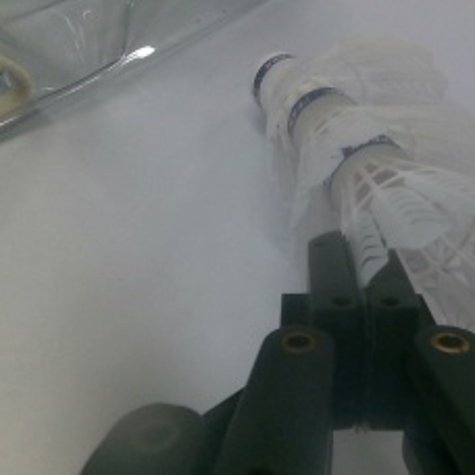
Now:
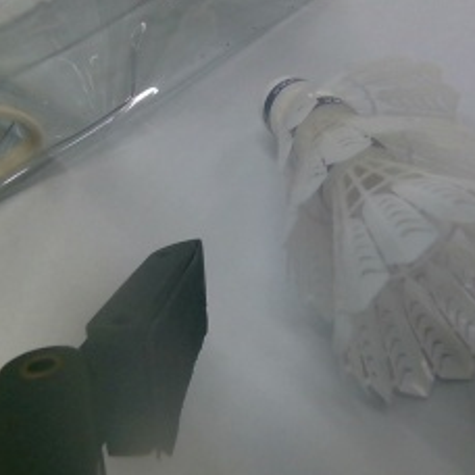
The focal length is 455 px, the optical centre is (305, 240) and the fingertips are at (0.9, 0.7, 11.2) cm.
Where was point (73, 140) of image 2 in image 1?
[61, 94]
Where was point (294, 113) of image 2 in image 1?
[286, 89]
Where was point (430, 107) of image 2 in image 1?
[419, 92]
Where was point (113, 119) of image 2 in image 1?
[102, 76]
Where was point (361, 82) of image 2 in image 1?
[353, 62]
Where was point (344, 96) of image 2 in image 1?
[336, 77]
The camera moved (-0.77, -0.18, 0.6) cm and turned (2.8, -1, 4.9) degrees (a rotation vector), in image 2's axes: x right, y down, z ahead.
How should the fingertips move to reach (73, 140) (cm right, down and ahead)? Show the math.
Match in image 1: (61, 94)
Lens distortion: small
Without the rotation = (61, 94) rotated by (-2.8, 1, -4.9) degrees = (64, 140)
Parallax in x = 64 − 73 = -9 px, too small to triangulate
Depth by eye ≈ 21.8 cm
Right of the camera = (x − centre x) × depth ÷ focal length = (73 − 305) × 21.8 ÷ 455 = -11.1 cm
Down from the camera = (y − centre y) × depth ÷ focal length = (140 − 240) × 21.8 ÷ 455 = -4.8 cm
Offset = (right, down, depth) − fingertips = (-11.1, -4.8, 21.8) − (0.9, 0.7, 11.2) = (-12.0, -5.5, 10.6) cm
Is that point where the fingertips would close? no
